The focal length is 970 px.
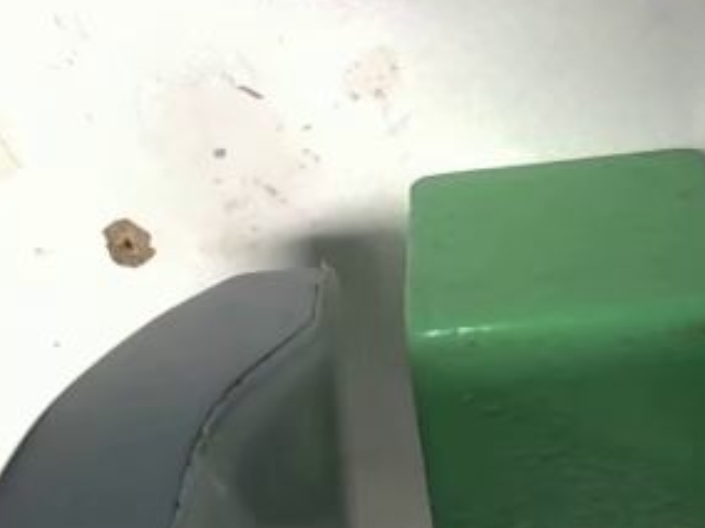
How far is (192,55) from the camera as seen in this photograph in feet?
0.452

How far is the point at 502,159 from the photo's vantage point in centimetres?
14.3

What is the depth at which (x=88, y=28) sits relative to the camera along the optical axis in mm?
137

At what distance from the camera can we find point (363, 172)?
145mm

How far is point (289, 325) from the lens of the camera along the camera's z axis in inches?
4.12

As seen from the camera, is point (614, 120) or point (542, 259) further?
point (614, 120)

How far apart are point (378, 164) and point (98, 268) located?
0.049 meters

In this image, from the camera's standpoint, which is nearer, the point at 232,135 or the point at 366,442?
the point at 232,135

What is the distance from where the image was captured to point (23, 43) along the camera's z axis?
0.138m

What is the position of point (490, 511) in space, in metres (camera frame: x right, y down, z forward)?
(0.017, 0.030, 0.117)

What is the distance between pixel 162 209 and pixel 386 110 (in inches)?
1.49

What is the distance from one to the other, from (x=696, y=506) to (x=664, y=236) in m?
0.032

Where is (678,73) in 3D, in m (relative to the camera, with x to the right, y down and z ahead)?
(0.044, -0.025, 0.135)

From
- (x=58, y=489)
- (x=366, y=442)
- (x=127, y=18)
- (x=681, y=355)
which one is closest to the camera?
(x=58, y=489)

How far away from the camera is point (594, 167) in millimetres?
138

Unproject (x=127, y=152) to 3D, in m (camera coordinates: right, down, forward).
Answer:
(-0.033, -0.016, 0.146)

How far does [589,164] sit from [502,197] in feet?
0.048

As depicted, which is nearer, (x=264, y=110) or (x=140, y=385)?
(x=140, y=385)

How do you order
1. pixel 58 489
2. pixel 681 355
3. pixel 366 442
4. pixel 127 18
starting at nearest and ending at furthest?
pixel 58 489 → pixel 681 355 → pixel 127 18 → pixel 366 442

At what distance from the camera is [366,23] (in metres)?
0.134

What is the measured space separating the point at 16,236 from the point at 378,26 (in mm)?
67

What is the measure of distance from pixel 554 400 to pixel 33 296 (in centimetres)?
9.2

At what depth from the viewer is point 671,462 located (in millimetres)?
111
